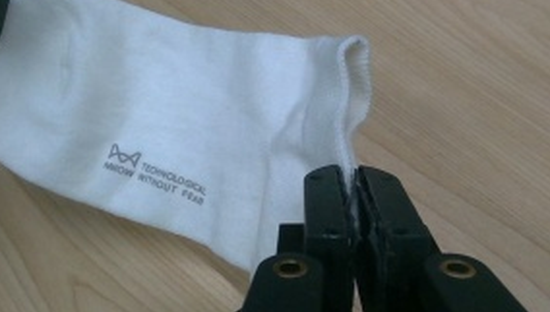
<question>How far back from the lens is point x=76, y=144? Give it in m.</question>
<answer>around 0.163 m</answer>
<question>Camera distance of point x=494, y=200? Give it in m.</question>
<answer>around 0.164 m</answer>
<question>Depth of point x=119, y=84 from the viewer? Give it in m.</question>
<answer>around 0.170 m</answer>
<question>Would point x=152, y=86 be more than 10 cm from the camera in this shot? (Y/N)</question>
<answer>Y</answer>
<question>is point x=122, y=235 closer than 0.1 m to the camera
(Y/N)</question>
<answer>N</answer>
